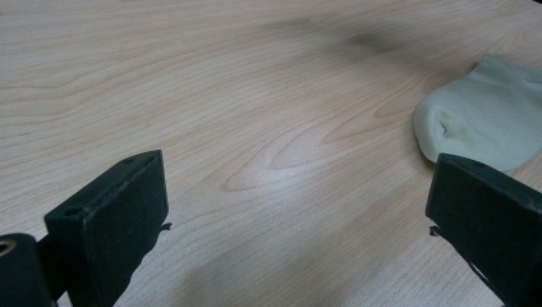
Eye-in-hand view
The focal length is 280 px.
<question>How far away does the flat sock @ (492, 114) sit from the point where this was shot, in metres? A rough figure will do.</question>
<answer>0.21m</answer>
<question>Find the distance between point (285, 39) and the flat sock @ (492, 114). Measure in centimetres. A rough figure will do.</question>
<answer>17cm</answer>
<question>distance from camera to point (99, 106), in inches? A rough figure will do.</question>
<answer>6in</answer>
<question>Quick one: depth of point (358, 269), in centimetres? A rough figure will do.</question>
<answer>12cm</answer>
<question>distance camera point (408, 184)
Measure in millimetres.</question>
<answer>156mm</answer>
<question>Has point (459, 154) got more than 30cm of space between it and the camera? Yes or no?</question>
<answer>No</answer>
